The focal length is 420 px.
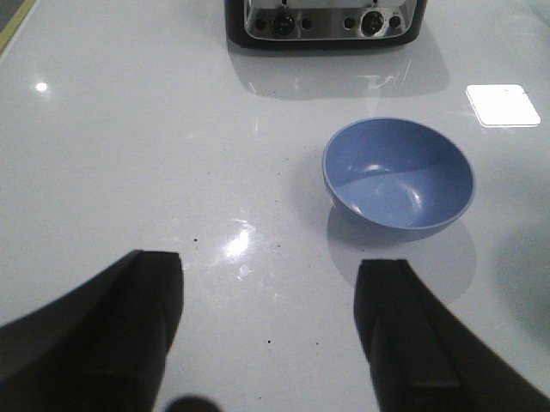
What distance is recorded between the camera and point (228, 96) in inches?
20.73

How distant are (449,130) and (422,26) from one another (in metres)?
0.223

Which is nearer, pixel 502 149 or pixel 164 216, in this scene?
pixel 164 216

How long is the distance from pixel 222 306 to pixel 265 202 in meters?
0.115

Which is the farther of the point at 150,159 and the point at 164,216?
the point at 150,159

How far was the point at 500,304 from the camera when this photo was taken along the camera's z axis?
0.357 meters

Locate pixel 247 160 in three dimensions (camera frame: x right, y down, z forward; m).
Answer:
(-0.030, -0.029, 0.459)

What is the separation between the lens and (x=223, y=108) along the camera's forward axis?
51.2cm

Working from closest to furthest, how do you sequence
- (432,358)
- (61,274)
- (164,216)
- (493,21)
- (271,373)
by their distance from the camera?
(432,358) < (271,373) < (61,274) < (164,216) < (493,21)

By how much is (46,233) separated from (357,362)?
11.82 inches

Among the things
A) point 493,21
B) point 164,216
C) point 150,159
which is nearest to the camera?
point 164,216

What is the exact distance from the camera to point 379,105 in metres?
0.518

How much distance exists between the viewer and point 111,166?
45.1 centimetres

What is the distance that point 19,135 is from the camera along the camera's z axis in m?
0.480

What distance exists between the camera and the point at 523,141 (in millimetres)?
479

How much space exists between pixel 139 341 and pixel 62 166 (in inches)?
16.71

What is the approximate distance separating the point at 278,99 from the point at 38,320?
0.469m

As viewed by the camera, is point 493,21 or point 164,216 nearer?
point 164,216

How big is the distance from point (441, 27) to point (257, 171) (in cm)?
38.5

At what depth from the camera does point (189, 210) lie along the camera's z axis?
415mm

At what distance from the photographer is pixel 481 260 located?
0.383m

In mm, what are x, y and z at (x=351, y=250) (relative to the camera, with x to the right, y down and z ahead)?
(69, 59, 389)

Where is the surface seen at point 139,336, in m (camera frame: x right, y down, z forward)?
(-0.026, 0.029, 0.083)
